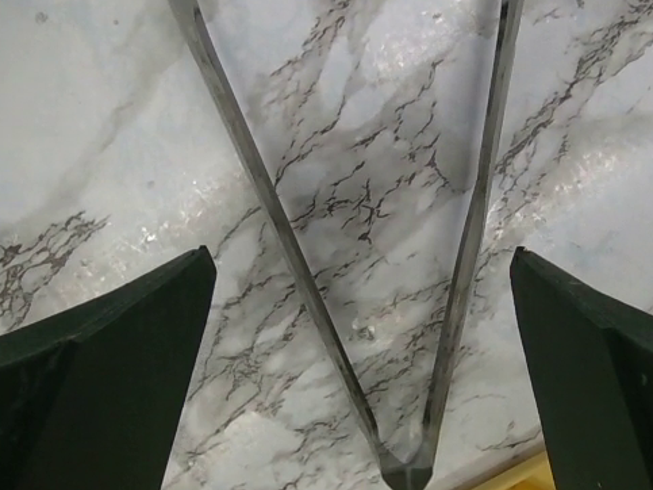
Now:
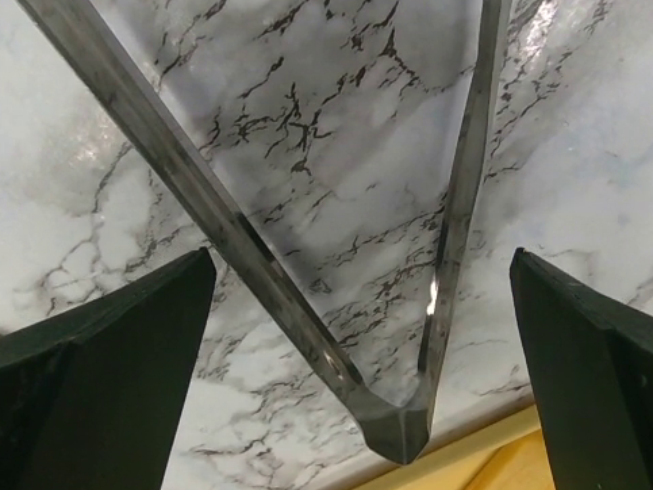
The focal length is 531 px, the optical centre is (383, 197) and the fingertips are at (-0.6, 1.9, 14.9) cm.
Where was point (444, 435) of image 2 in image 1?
out of view
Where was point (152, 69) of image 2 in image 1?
[279, 162]
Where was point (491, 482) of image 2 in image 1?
out of view
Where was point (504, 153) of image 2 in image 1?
[503, 239]
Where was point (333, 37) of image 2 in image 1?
[397, 152]
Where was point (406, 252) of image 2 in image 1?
[431, 310]
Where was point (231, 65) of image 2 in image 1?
[331, 164]
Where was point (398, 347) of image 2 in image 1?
[418, 394]
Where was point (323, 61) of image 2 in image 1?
[389, 166]
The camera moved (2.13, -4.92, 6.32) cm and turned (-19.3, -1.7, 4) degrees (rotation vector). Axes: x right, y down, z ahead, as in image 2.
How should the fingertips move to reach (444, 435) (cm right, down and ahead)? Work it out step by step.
Match in image 1: out of view, so can't triangulate
Depth ≈ 20.9 cm
Right of the camera = (x − centre x) × depth ÷ focal length = (444 − 383) × 20.9 ÷ 531 = 2.4 cm
Down from the camera = (y − centre y) × depth ÷ focal length = (435 − 197) × 20.9 ÷ 531 = 9.4 cm
Offset = (right, down, depth) − fingertips = (2.4, 9.4, 20.9) − (-0.6, 1.9, 14.9) = (3.0, 7.5, 6.0) cm
If I closed now, would that point be between the fingertips? no
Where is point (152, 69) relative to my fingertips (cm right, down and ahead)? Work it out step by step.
Match in image 1: (279, 162)
Lens distortion: small
Corrected for the turn = (279, 162) rotated by (19.3, 1.7, -4) degrees = (279, -21)
Disparity in x = 279 − 152 = 127 px
Pixels from centre = 279 − 383 = -104 px
Depth = (focal length × move right − pixels from centre × move ahead) ÷ disparity = (531 × 2.13 − (-104) × 6.32) ÷ 127 = (1131.03 − (-657.28)) ÷ 127 = 1788.31 ÷ 127 = 14.1 cm
Right of the camera = (x − centre x) × depth ÷ focal length = (152 − 383) × 14.1 ÷ 531 = -6.1 cm
Down from the camera = (y − centre y) × depth ÷ focal length = (69 − 197) × 14.1 ÷ 531 = -3.4 cm
Offset = (right, down, depth) − fingertips = (-6.1, -3.4, 14.1) − (-0.6, 1.9, 14.9) = (-5.5, -5.3, -0.8) cm
If I closed now, would that point be between the fingertips? no
